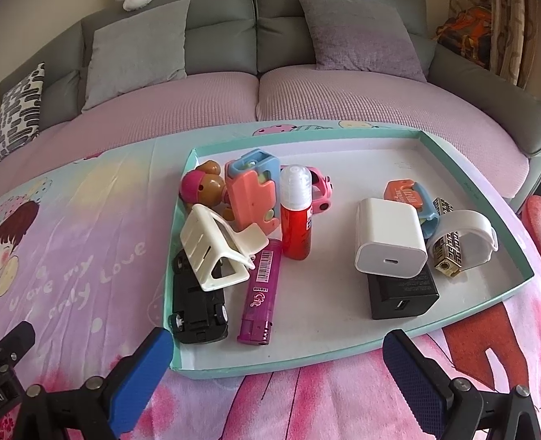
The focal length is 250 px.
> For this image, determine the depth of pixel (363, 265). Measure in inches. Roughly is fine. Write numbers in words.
five inches
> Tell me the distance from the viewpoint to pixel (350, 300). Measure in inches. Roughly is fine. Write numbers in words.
six inches
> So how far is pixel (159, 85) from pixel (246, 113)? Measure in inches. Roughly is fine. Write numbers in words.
sixteen inches
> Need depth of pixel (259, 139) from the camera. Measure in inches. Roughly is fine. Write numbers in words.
eleven inches
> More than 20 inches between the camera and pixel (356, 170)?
nope
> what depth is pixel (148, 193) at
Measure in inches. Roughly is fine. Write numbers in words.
ten inches
